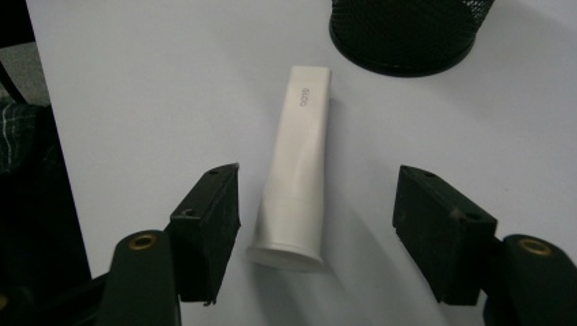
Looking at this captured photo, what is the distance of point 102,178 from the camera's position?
141 millimetres

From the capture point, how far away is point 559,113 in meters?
0.14

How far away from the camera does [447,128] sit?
0.463 feet

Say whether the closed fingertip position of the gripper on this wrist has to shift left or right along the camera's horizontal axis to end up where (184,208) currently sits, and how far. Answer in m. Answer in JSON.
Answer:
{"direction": "left", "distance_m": 0.033}

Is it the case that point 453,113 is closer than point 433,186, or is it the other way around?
point 433,186

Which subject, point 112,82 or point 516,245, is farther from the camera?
point 112,82

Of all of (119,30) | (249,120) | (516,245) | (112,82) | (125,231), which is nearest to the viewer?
(516,245)

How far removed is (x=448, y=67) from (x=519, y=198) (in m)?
0.08

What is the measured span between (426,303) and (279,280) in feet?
0.17

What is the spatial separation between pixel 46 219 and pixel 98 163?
121 mm

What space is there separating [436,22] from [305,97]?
71 millimetres

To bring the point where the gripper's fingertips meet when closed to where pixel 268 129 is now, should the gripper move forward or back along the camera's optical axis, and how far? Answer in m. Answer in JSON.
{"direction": "forward", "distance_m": 0.036}

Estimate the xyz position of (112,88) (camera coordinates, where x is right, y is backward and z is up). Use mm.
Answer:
(-102, -171, 43)

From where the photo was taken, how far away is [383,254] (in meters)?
0.11

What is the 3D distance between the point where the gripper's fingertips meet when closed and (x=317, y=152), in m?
0.01

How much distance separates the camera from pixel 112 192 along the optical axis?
0.449ft

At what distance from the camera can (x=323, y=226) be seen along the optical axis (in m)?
0.12

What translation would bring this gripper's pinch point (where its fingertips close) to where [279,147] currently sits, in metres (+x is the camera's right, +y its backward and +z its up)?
(-0.012, -0.006, 0.013)

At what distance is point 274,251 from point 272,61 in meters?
0.12

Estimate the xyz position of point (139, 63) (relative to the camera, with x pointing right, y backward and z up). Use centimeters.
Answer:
(-9.1, -18.1, 6.1)

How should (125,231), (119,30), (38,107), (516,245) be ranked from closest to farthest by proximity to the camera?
1. (516,245)
2. (125,231)
3. (119,30)
4. (38,107)

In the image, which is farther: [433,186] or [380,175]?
[380,175]

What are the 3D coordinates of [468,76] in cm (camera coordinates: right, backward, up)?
(9.6, -15.6, 4.6)

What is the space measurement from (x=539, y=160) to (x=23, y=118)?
323 mm

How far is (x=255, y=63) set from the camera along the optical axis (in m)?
0.17

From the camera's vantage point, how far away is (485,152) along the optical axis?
133mm

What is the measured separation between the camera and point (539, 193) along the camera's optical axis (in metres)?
0.12
